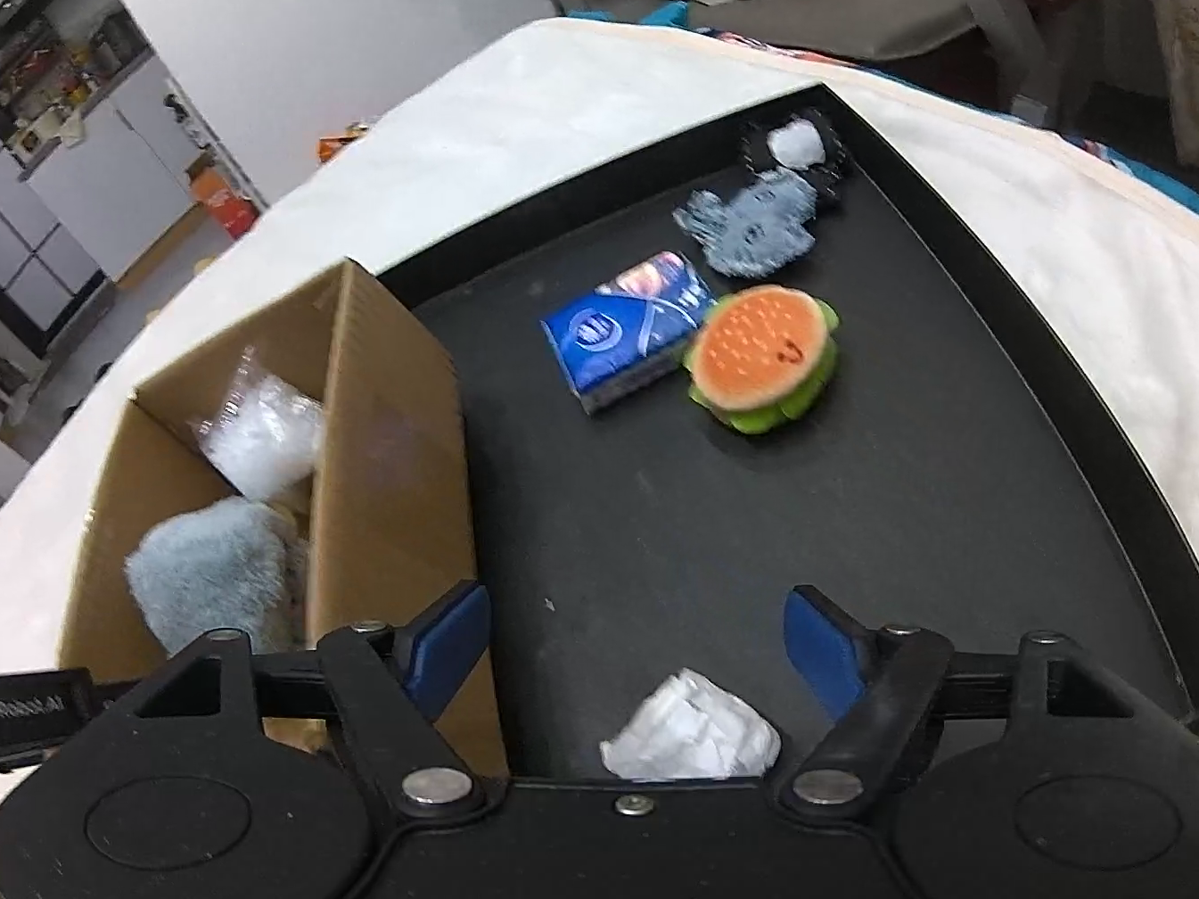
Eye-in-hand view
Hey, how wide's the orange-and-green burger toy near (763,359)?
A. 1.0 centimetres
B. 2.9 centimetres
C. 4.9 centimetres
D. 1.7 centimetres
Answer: C. 4.9 centimetres
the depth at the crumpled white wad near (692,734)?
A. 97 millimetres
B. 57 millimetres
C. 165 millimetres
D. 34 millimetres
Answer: C. 165 millimetres
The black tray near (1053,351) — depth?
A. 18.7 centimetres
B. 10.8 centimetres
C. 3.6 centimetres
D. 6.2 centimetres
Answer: A. 18.7 centimetres
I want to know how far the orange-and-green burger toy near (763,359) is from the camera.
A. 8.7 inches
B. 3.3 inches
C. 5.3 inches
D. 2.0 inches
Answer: A. 8.7 inches
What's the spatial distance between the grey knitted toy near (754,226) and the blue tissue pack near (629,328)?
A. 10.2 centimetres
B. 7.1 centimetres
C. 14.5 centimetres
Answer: B. 7.1 centimetres
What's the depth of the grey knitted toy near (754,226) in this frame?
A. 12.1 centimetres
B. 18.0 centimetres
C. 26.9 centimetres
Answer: C. 26.9 centimetres
